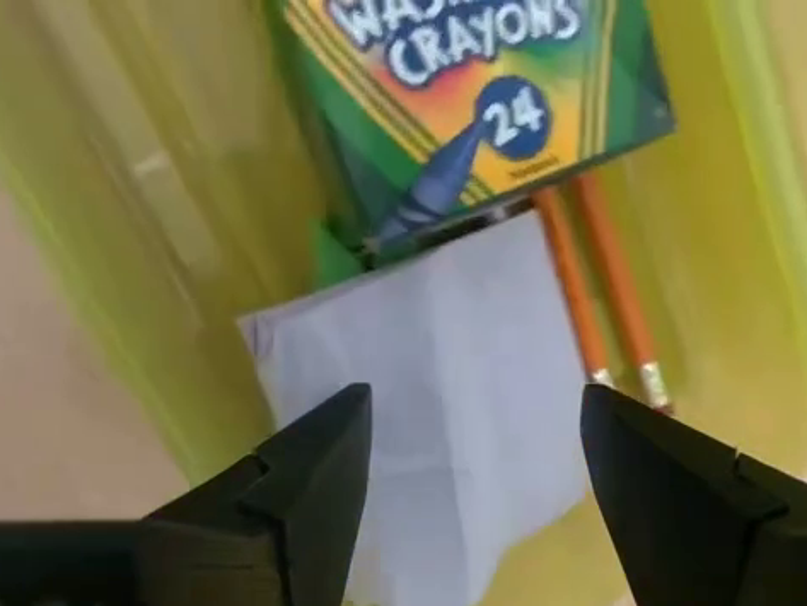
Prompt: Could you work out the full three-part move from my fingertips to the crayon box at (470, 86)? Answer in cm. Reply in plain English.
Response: Looks like 0.4 cm to the left, 5.9 cm up and 1.4 cm forward.

